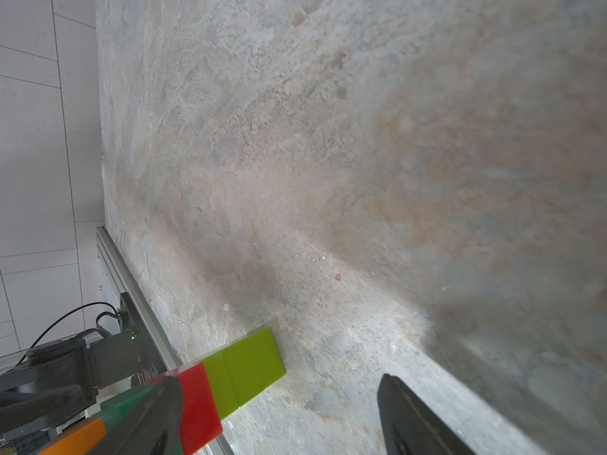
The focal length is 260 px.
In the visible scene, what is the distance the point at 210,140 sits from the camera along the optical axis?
201mm

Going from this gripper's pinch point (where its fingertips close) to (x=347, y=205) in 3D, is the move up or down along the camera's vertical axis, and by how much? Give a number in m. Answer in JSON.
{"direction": "up", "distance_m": 0.065}

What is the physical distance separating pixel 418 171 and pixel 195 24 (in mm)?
203

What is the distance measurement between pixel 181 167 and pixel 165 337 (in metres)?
0.221

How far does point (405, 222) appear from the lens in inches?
4.38

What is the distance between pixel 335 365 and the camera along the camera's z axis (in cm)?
14.2

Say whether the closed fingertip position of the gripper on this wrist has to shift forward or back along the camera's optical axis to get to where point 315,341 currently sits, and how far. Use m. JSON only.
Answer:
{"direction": "forward", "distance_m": 0.058}

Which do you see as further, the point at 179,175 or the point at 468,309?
the point at 179,175

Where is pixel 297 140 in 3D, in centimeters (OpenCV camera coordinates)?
(-0.5, -4.4, 14.4)

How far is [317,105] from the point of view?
0.134 m

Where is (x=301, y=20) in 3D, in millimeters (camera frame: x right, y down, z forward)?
(-2, -98, 135)

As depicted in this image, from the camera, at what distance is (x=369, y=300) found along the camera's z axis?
125 millimetres

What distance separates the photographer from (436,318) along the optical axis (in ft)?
0.352

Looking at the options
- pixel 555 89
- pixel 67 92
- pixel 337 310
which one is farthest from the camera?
pixel 67 92

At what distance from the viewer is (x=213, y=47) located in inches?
7.33

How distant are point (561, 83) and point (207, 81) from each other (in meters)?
0.197

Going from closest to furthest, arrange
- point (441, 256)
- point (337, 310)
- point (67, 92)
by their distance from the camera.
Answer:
point (441, 256), point (337, 310), point (67, 92)

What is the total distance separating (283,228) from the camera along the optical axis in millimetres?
158

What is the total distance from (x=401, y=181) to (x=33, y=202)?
2.187ft

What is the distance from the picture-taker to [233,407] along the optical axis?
138mm

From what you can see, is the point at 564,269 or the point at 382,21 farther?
the point at 382,21

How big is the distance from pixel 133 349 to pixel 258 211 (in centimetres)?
34.5

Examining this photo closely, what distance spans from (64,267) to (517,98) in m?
0.774

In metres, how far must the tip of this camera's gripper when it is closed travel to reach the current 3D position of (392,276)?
0.064

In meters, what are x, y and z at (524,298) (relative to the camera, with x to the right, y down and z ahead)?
(0.071, 0.022, 0.090)

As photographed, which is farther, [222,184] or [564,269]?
[222,184]

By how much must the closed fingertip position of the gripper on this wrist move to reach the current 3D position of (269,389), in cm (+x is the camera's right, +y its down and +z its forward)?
(-1.7, 5.8, 9.2)
